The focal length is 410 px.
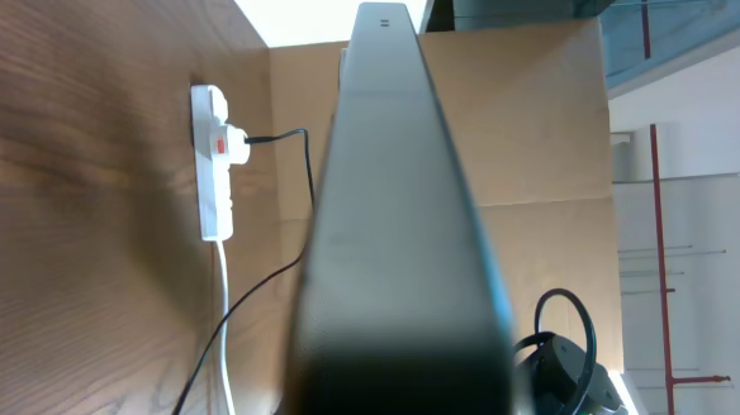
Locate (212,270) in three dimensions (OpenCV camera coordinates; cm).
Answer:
(-22.4, 8.9, 58.7)

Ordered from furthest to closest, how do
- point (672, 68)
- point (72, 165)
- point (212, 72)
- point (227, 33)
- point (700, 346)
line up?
1. point (700, 346)
2. point (672, 68)
3. point (227, 33)
4. point (212, 72)
5. point (72, 165)

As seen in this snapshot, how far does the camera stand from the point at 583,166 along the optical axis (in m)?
0.937

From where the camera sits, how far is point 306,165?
98.0cm

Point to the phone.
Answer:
(395, 216)

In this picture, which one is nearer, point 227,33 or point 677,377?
point 227,33

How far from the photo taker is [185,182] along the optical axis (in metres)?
0.520

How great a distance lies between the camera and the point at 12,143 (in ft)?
0.880

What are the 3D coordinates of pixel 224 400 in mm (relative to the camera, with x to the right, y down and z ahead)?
(-210, 280, 596)

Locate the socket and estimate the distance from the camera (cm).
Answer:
(212,166), 55.4 cm

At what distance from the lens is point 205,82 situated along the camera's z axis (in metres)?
0.602

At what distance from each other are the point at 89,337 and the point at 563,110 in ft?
3.132

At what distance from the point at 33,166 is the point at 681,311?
4.171m

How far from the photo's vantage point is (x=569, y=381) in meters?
0.257

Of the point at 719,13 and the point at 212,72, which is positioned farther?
the point at 719,13

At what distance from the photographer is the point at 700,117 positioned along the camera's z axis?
286.1cm

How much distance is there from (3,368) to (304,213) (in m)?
0.752

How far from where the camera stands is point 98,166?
0.353m

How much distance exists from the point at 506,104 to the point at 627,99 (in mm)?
1805

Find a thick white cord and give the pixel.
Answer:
(223, 330)
